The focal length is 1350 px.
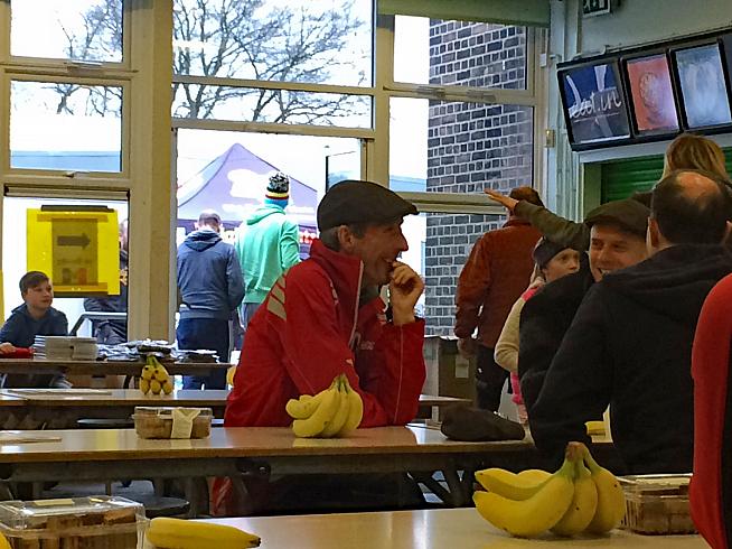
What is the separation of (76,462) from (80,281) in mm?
6255

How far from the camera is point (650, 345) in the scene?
9.59 feet

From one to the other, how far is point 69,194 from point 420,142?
2.65 metres

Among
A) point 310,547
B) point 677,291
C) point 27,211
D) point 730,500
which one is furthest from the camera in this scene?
point 27,211

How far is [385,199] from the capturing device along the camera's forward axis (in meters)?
4.09

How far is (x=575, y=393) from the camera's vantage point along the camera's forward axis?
9.59 feet

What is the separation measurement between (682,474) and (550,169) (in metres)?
7.89

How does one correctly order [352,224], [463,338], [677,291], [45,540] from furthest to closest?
[463,338] > [352,224] > [677,291] > [45,540]

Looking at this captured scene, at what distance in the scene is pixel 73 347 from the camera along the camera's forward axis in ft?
25.2

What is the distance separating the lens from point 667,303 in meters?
2.93

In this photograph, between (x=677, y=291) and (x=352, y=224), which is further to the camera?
(x=352, y=224)

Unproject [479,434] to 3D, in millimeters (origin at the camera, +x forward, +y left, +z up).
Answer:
(3676, -309, -434)

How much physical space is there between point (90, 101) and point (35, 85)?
38 cm

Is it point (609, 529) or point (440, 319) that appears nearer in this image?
point (609, 529)

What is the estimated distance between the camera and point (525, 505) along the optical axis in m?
2.22

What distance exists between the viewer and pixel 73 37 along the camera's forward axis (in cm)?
921

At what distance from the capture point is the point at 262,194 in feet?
32.7

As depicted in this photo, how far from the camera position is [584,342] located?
291 cm

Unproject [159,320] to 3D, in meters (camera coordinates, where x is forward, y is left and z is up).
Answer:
(9.34, 1.43, -0.32)

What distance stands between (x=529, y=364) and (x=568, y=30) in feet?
22.4

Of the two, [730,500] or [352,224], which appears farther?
[352,224]

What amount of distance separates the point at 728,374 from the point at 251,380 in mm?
2676

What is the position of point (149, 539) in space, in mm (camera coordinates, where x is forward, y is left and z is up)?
(1900, 304, -372)
